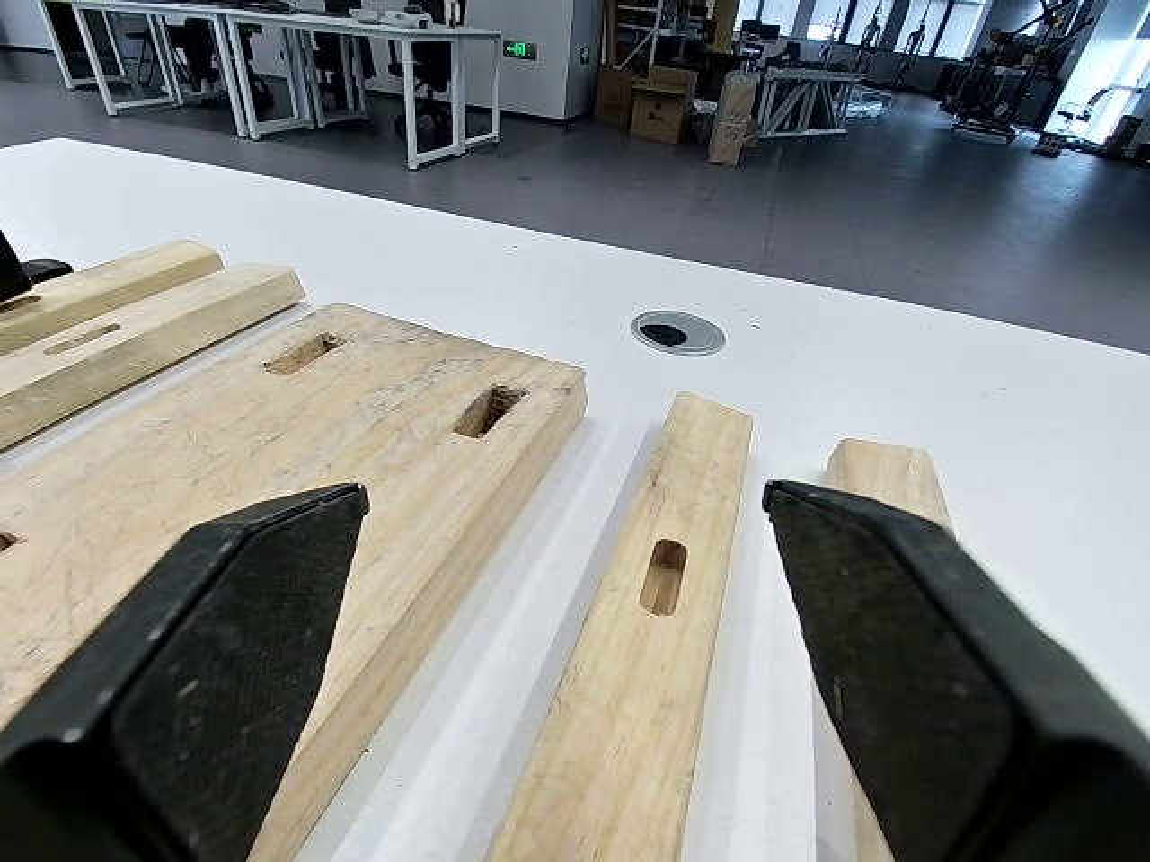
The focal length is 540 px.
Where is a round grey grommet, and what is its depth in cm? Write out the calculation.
Pixel: (680, 333)
Endpoints: (633, 333), (721, 333)
Apparent size = 721 − 633 = 88 px
Physical size ≈ 5.9 cm
Distance = focal length × physical size / apparent size = 540 × 5.9 / 88 = 36.2 cm
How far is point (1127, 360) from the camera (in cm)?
37.7
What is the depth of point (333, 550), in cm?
8.8
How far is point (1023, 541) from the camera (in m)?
0.228
